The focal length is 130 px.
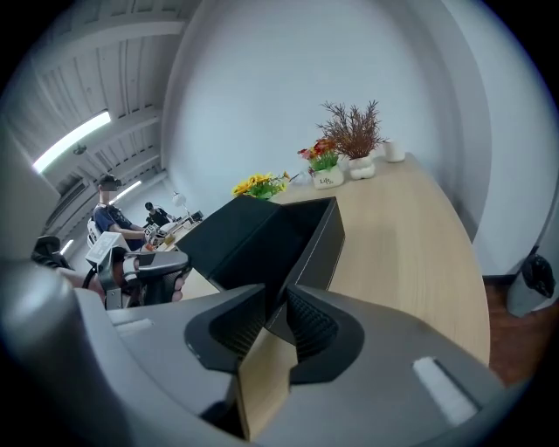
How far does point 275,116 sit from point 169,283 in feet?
3.411

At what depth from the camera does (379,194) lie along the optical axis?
1.014 ft

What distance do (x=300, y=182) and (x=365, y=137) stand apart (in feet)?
1.434

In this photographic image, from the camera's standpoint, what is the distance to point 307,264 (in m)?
0.133

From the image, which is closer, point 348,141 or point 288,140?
point 348,141

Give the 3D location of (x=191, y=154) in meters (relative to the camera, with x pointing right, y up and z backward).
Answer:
(-1.387, 1.050, -1.721)

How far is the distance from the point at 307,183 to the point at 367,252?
0.522 m

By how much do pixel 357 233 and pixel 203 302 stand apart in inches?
10.46

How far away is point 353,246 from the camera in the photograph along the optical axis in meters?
0.219

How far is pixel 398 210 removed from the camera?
0.742 ft

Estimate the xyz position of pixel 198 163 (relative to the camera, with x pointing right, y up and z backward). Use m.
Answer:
(-1.246, 0.877, -1.749)

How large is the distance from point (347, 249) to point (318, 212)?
0.281 feet

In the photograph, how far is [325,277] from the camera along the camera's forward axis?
167 mm

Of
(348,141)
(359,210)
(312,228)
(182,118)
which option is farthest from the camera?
(182,118)

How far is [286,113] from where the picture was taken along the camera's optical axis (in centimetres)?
72.9

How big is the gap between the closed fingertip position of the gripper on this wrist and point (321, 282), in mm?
87

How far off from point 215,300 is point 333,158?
0.531 m

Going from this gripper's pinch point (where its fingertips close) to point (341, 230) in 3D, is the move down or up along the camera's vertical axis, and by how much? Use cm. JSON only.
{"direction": "up", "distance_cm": 3.6}

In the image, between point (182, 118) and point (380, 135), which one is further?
point (182, 118)

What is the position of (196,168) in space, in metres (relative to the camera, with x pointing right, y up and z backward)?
(-1.342, 0.853, -1.850)

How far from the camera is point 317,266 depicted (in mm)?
148

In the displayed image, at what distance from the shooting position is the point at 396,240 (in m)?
0.179

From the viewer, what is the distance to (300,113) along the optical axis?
2.226 ft

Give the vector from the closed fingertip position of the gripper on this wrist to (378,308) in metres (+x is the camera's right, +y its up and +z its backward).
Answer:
(0.063, 0.003, 0.051)

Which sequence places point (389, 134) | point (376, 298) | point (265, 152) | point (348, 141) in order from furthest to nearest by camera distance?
point (265, 152) > point (389, 134) > point (348, 141) > point (376, 298)

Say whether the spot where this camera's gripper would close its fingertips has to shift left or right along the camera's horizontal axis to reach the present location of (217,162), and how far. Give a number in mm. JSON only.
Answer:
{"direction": "left", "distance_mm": 778}
